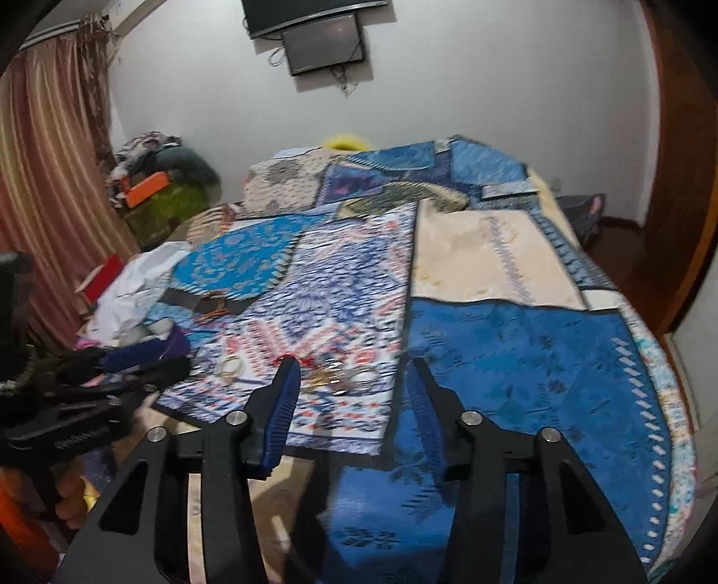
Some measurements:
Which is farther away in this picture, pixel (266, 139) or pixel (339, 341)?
pixel (266, 139)
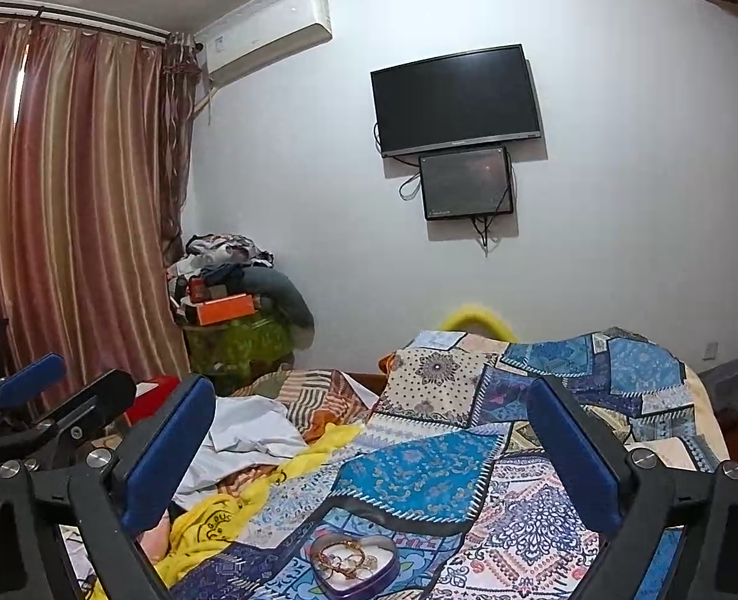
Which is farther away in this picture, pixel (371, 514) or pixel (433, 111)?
pixel (433, 111)
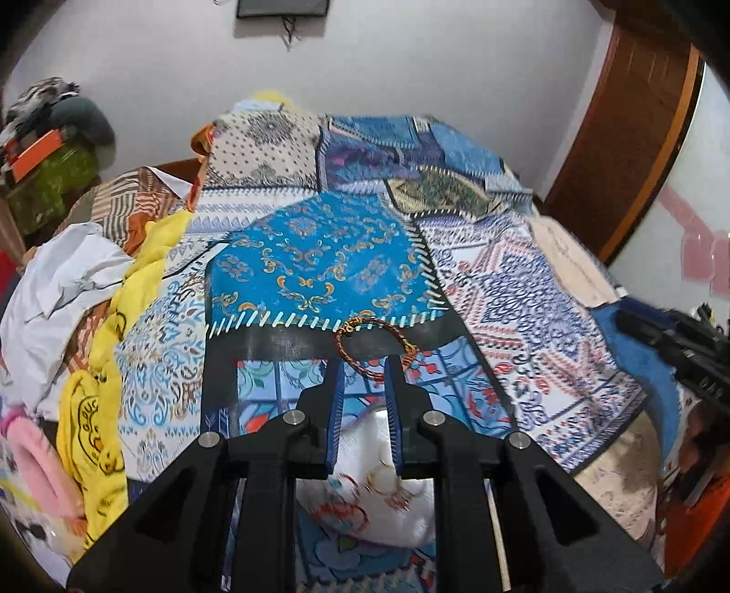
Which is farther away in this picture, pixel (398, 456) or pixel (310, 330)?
pixel (310, 330)
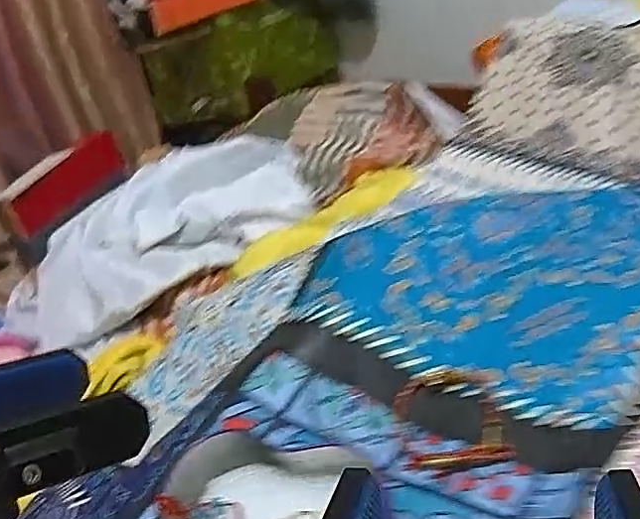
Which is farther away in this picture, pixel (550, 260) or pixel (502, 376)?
pixel (550, 260)
